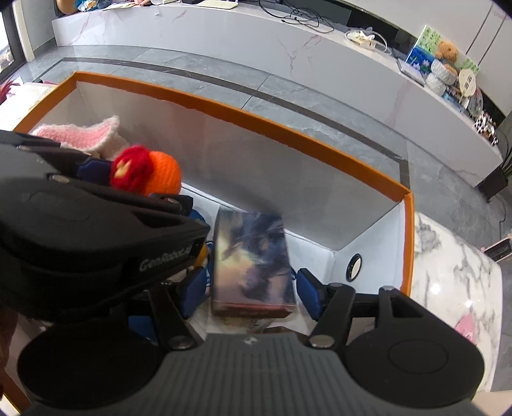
- How wide do my fingers need to spread to hold the illustrated card box at pixel x=253, y=256? Measure in inches.
- about 2.3 in
- Of the illustrated card box at pixel x=253, y=256 and the marble tabletop at pixel x=448, y=282, which sits deeper in the scene?
- the marble tabletop
- Measure how far the marble tabletop at pixel x=448, y=282 and the illustrated card box at pixel x=253, y=256 are from each other. Measure in inches.
- about 11.1 in
